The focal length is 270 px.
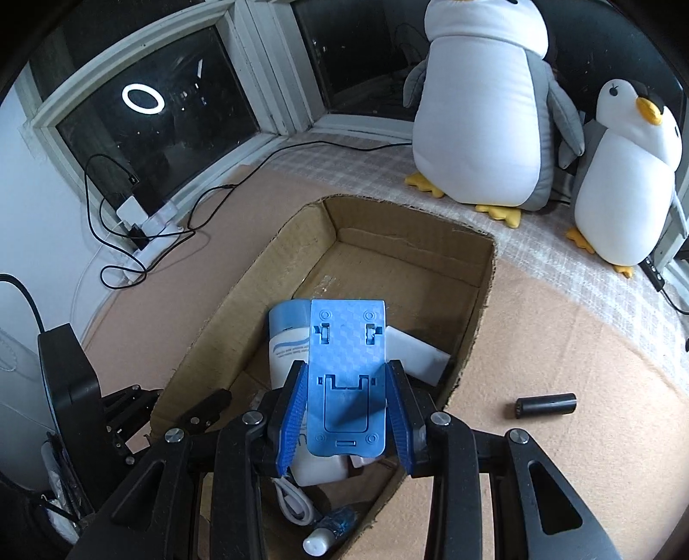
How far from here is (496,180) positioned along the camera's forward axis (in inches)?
8.58

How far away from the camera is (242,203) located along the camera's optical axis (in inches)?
15.08

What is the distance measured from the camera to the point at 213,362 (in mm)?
195

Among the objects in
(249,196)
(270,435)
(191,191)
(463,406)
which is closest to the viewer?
(270,435)

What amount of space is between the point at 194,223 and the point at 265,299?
0.288 m

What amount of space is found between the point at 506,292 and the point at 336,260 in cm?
16.6

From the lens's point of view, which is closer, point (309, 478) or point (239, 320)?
point (309, 478)

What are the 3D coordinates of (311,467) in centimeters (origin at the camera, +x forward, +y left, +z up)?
(14.6, 2.2, -10.8)

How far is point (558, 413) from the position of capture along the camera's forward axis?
0.138 m

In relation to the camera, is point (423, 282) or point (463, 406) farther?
point (423, 282)

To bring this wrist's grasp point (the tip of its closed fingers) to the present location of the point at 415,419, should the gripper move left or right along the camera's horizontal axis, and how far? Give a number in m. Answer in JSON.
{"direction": "right", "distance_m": 0.021}

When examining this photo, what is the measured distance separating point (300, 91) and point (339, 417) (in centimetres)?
57.9

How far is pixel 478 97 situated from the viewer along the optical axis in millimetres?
168

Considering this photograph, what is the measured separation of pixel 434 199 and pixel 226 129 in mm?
463

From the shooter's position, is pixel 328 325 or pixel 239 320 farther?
pixel 239 320

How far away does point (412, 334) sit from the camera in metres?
0.204

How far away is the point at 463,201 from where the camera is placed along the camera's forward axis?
272mm

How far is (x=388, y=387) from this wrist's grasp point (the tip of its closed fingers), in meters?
0.027

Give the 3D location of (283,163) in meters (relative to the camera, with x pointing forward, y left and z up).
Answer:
(0.430, 0.114, 0.246)

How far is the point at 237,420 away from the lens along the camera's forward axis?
0.075 metres

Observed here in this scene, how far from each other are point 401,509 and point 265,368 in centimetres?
16.0

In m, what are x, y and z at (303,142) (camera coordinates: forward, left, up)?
(0.466, 0.085, 0.316)

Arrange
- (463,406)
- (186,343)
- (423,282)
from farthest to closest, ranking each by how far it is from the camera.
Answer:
(186,343) > (423,282) > (463,406)

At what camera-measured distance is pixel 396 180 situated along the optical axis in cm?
33.1

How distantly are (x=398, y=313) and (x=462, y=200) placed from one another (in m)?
0.164

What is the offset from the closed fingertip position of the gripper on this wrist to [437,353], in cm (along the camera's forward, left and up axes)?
(2.7, -5.6, 0.2)

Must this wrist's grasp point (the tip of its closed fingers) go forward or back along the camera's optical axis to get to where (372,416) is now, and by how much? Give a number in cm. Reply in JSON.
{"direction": "back", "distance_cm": 1.9}
